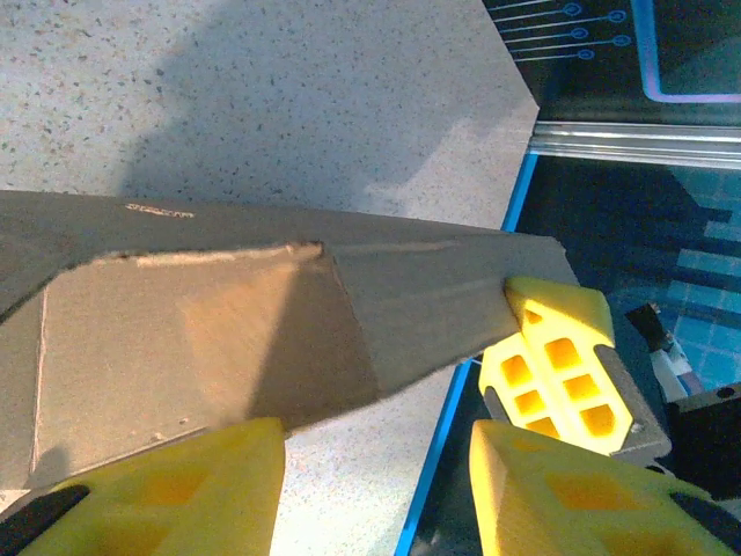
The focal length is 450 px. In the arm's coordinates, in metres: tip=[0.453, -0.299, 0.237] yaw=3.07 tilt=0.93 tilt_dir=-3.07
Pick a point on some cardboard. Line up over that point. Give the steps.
Cardboard: pixel (328, 333)
Where the gripper would land: (25, 252)
Offset right in the image ~ 0.003 m
Offset up in the image ~ 0.020 m, after correcting for the viewing angle (in raw pixels, the point is below the landing spot)
Image right, in the arm's axes = (cos(yaw), sin(yaw)) = (cos(3.07), sin(3.07)) = (-0.997, 0.072)
Image up, in the arm's axes = (-sin(yaw), cos(yaw)) = (-0.072, -0.997)
Move = offset right * image right + offset up * image up = 0.003 * (-0.997, 0.072) + 0.020 * (-0.072, -0.997) = (-0.004, -0.020) m
New position = tip + move = (0.453, -0.299) + (-0.004, -0.020) = (0.449, -0.319) m
Distance to move = sqrt((-0.004)**2 + (-0.020)**2) = 0.02040 m
Lined up to begin with (within 0.02 m)? 0.02040 >= 0.02, so no
